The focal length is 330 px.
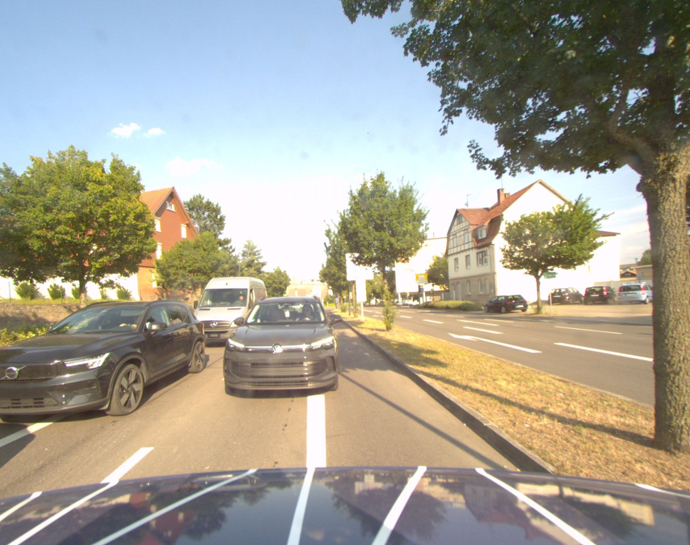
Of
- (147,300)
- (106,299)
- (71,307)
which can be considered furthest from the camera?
(147,300)

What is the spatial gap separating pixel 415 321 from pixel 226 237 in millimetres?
30086

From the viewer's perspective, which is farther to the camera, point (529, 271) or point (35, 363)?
point (529, 271)

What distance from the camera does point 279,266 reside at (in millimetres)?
51152

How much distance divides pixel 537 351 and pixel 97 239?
18.2 m

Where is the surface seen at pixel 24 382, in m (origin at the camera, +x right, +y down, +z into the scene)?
(-3.66, 1.24, 3.28)

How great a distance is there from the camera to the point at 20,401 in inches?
126

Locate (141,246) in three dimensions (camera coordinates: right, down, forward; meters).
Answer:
(-9.78, -1.27, 14.98)

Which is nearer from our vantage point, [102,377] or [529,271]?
[102,377]

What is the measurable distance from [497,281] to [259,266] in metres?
32.0

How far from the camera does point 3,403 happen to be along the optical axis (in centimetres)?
318

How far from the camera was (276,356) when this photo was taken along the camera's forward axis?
15.0 feet

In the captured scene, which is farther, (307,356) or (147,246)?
(147,246)

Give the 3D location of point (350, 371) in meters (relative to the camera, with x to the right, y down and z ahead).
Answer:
(0.10, 2.28, 7.40)

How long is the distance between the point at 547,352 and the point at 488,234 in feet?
95.5

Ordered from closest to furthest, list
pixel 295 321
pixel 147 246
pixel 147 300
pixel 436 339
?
pixel 295 321
pixel 436 339
pixel 147 246
pixel 147 300

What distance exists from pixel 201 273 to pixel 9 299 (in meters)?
12.4

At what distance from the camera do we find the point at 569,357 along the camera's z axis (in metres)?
8.83

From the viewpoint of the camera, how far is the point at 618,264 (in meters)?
74.5

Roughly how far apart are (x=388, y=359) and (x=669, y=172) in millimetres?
6292

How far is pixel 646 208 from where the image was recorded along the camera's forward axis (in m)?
2.84

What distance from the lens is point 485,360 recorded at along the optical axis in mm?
7893

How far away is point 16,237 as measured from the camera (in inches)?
456
